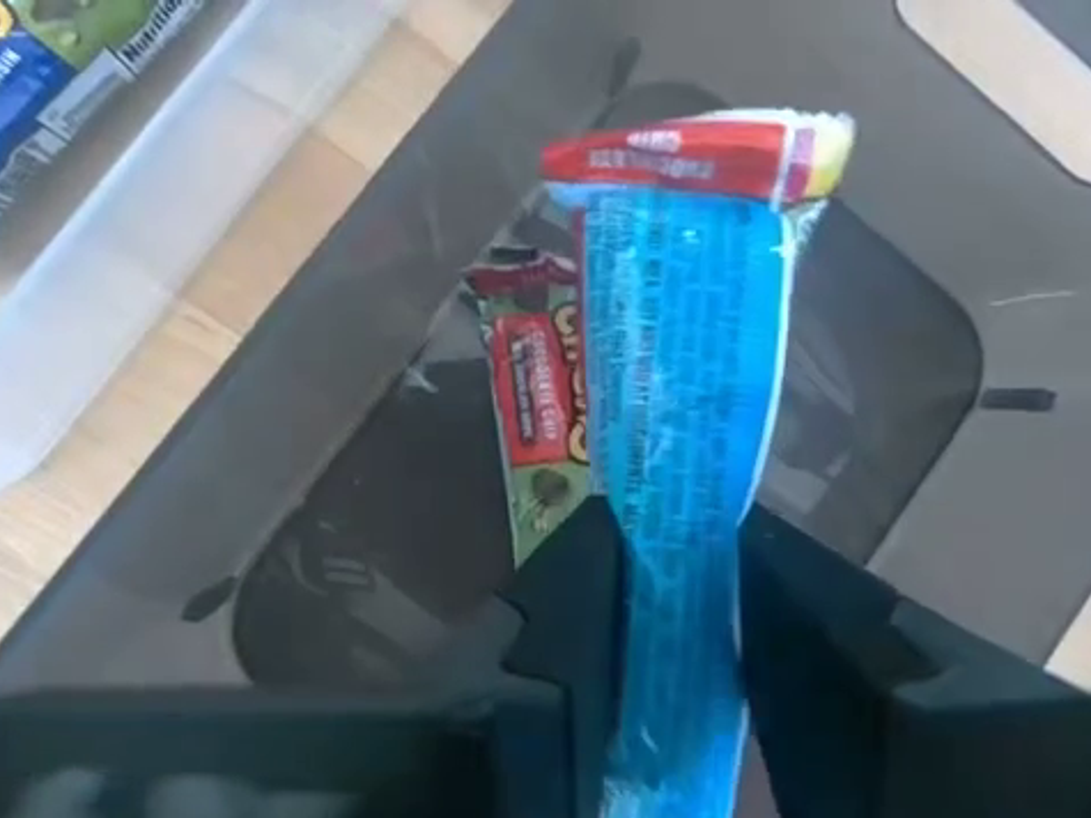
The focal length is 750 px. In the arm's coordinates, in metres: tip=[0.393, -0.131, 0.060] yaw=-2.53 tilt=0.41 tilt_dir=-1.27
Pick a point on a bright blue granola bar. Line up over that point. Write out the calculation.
Bright blue granola bar: pixel (683, 345)
Going straight down, the gripper lands at: (655, 541)
Offset right in the image ≈ -0.002 m
Offset up in the image ≈ 0.026 m
Image right, in the arm's axes = (cos(yaw), sin(yaw)) = (cos(-2.53), sin(-2.53)) = (-0.819, -0.574)
Image up, in the arm's axes = (-sin(yaw), cos(yaw)) = (0.574, -0.819)
Move = offset right × image right + offset up × image up = -0.002 × (-0.819, -0.574) + 0.026 × (0.574, -0.819) = (0.017, -0.020) m
Target = tip + move = (0.393, -0.131) + (0.017, -0.020) = (0.410, -0.151) m
Distance to move = √(0.017² + (-0.020)²) = 0.026 m
Lined up before moving (within 0.02 m)? 0.026 ≥ 0.02, so no
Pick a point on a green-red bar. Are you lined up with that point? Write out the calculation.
Green-red bar: pixel (529, 400)
Going straight down, the gripper lands at: (655, 541)
Offset right in the image ≈ -0.017 m
Offset up in the image ≈ 0.021 m
Image right, in the arm's axes = (cos(yaw), sin(yaw)) = (cos(-2.53), sin(-2.53)) = (-0.819, -0.574)
Image up, in the arm's axes = (-sin(yaw), cos(yaw)) = (0.574, -0.819)
Move = offset right × image right + offset up × image up = -0.017 × (-0.819, -0.574) + 0.021 × (0.574, -0.819) = (0.026, -0.007) m
Target = tip + move = (0.393, -0.131) + (0.026, -0.007) = (0.419, -0.138) m
Distance to move = √(0.026² + (-0.007)²) = 0.027 m
Lined up (within 0.02 m)? 0.027 ≥ 0.02, so no
